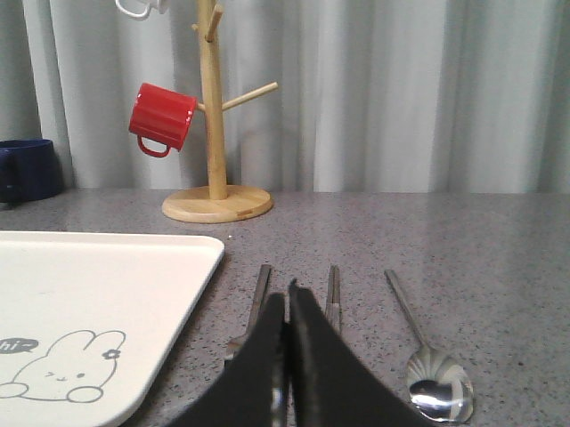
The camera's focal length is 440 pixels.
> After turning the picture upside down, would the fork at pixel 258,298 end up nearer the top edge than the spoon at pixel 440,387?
no
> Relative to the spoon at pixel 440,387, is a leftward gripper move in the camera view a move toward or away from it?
away from
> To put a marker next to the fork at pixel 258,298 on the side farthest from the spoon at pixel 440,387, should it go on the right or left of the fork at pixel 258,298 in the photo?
left
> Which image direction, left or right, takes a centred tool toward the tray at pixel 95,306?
left
